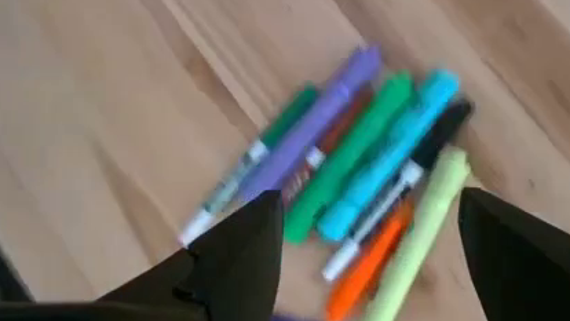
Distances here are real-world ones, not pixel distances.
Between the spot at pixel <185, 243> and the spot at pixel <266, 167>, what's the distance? 8.7 cm
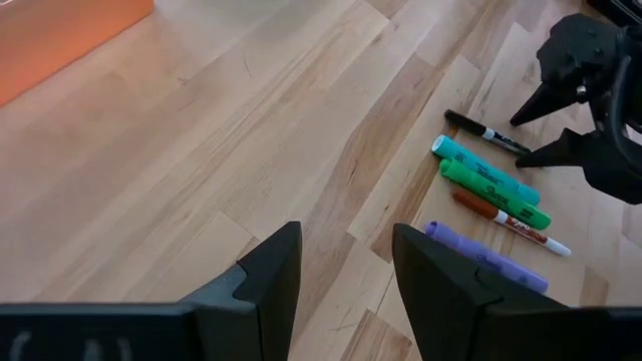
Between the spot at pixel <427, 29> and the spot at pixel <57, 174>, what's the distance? 39.8 cm
